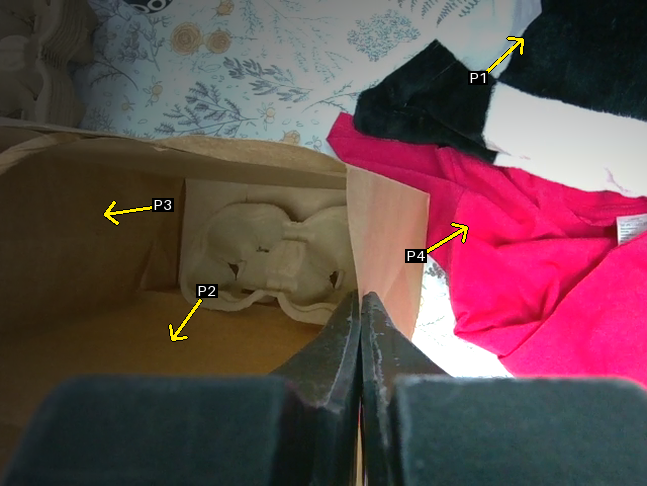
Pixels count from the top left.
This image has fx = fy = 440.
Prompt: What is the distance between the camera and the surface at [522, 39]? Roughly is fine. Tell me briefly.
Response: 12 in from the camera.

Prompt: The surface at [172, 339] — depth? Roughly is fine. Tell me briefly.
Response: 13 in.

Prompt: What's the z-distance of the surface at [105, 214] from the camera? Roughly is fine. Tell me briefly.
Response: 14 in from the camera.

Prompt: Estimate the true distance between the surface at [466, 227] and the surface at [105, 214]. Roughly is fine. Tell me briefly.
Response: Roughly 12 in in a straight line.

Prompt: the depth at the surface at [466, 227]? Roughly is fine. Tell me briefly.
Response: Approximately 15 in.

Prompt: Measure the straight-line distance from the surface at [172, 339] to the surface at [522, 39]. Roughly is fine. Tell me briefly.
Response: ~13 in

